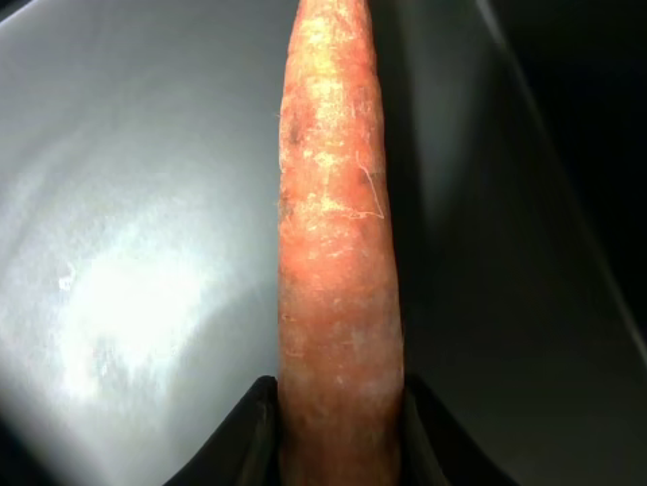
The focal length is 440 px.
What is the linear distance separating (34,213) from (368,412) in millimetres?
92

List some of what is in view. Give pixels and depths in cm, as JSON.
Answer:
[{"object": "black tray", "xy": [100, 272], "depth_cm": 11.0}, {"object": "small orange carrot", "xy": [340, 230], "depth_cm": 7.8}]

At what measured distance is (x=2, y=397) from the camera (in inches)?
4.62

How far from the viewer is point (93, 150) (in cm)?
10.4

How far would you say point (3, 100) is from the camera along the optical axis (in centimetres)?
10.1

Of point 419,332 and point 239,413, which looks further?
point 419,332

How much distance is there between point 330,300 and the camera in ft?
0.254

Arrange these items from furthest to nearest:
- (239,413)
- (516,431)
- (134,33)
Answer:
(516,431) > (134,33) > (239,413)

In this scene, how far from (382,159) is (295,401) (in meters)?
0.048

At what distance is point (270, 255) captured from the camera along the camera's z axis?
4.29 inches

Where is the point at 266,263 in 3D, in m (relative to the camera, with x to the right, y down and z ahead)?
(-0.014, 0.005, 0.109)

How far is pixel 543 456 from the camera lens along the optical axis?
12.1 cm

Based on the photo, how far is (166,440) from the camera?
0.394ft

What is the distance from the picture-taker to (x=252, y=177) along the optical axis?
0.105m

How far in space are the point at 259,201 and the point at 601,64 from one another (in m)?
0.080

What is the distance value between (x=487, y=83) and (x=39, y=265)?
0.382ft

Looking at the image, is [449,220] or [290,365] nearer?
[290,365]

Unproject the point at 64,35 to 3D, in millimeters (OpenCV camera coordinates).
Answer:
(-58, -46, 98)
